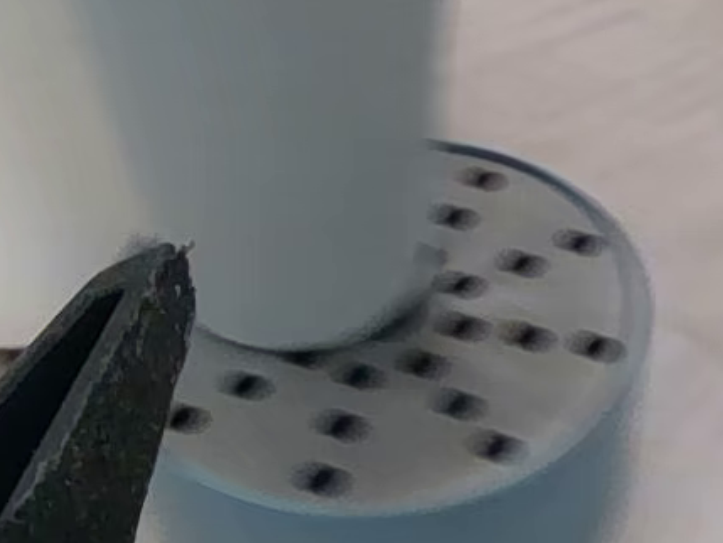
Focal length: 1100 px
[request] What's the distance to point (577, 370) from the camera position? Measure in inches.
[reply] It's roughly 9.3 in from the lens.
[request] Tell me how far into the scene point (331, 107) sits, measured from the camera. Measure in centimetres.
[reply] Its depth is about 19.7 cm.
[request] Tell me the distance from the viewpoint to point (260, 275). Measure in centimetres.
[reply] I'd estimate 22.8 cm.
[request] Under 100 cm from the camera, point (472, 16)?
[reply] Yep
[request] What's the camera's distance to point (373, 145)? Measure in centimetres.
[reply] Somewhere near 21.0 cm.
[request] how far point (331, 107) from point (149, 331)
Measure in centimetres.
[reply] Close to 8.5 cm.
